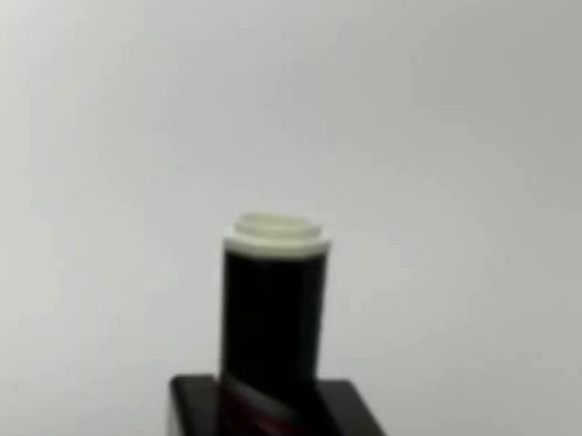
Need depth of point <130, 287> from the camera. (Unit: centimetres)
45.2 centimetres

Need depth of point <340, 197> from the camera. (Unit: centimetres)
49.4 centimetres

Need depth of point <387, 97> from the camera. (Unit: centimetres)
52.3 centimetres

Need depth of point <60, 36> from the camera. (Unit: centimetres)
49.9 centimetres

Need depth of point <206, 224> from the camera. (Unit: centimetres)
47.3 centimetres

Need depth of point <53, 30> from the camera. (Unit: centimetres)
49.9 centimetres

